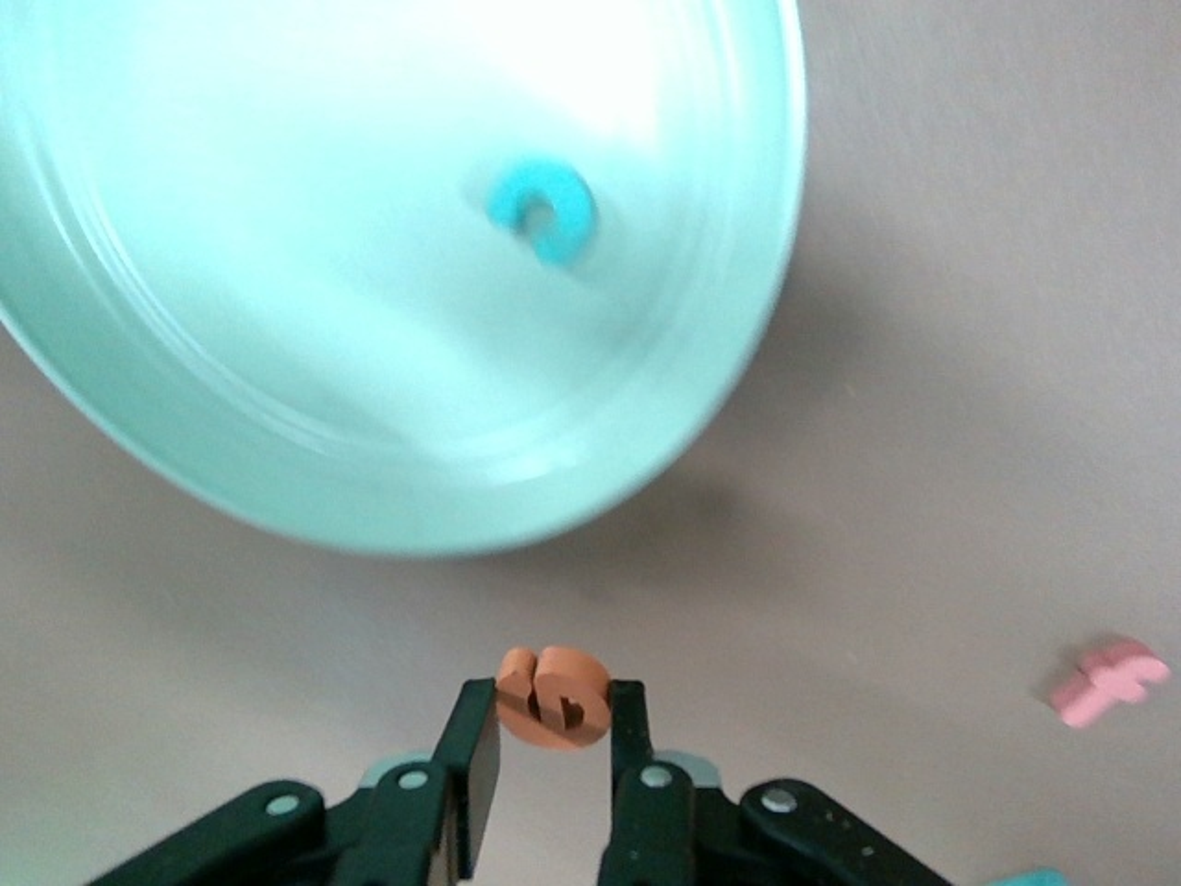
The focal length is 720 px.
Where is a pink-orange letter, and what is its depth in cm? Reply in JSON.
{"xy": [1108, 682], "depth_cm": 21.4}
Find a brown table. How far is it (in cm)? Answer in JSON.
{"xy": [960, 370], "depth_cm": 18.4}
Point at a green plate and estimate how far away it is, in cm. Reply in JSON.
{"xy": [279, 464], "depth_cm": 19.8}
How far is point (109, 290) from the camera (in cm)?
18.3
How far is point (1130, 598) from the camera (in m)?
0.209
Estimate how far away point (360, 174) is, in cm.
17.0
